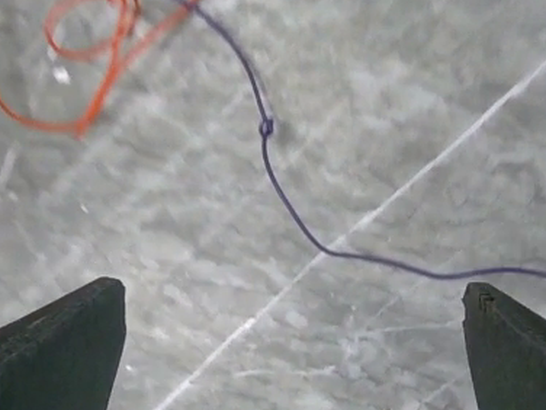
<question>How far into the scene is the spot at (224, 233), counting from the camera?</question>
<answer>11.0 inches</answer>
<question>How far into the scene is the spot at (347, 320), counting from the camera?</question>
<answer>10.5 inches</answer>
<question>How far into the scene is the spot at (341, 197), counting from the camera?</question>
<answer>10.4 inches</answer>
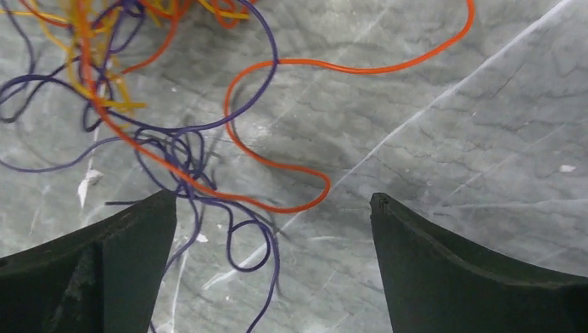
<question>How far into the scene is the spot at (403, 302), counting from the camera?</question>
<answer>4.3 inches</answer>
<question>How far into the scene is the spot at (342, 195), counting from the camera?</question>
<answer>6.7 inches</answer>
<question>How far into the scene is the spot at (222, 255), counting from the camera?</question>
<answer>8.0 inches</answer>
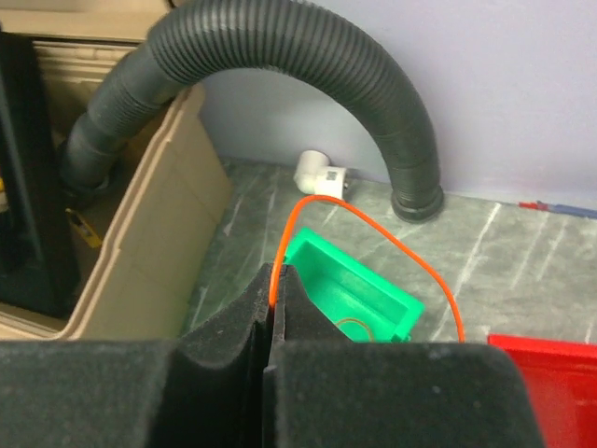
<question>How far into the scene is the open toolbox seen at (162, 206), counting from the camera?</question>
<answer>12.4 inches</answer>
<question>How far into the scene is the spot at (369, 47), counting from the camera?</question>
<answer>10.3 inches</answer>
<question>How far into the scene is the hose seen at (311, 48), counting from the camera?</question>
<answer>9.8 inches</answer>
